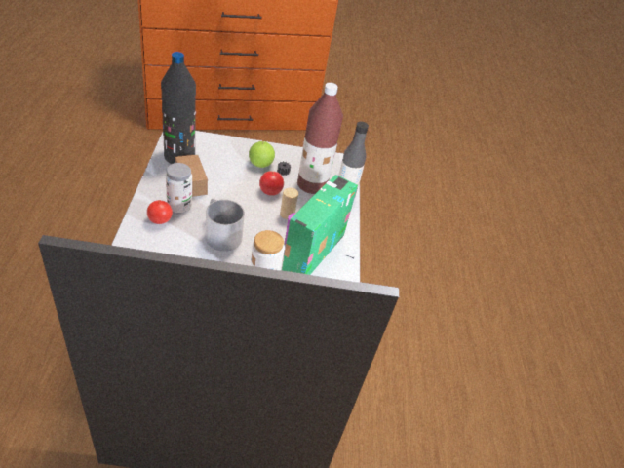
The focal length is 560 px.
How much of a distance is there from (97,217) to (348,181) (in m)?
1.271

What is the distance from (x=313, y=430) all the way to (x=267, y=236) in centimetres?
47.1

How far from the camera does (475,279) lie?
226.2 cm

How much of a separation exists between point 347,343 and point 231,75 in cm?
179.3

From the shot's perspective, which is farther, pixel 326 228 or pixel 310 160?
pixel 310 160

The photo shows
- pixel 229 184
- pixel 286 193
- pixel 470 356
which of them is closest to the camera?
pixel 286 193

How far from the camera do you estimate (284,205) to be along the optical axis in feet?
4.689

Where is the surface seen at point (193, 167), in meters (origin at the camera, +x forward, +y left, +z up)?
(1.469, 0.315, 0.178)

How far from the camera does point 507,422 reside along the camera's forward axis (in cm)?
181.8

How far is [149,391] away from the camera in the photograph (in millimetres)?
1235

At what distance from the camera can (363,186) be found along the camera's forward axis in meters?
2.583

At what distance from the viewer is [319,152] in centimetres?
145.0

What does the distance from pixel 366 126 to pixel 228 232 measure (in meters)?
0.440

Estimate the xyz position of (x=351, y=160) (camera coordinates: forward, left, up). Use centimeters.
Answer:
(145.3, -10.3, 19.2)

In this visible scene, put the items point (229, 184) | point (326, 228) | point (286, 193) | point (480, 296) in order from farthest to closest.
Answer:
point (480, 296)
point (229, 184)
point (286, 193)
point (326, 228)

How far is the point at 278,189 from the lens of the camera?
4.873 feet

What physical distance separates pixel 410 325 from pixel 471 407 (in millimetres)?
350

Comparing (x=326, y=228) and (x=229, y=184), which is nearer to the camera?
(x=326, y=228)

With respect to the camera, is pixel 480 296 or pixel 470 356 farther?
pixel 480 296

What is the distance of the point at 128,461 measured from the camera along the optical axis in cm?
150.3

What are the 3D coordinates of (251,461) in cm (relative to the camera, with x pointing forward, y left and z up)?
(145.0, 15.9, -59.5)

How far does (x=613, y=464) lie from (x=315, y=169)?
52.13 inches

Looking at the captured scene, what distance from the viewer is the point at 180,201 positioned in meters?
1.382
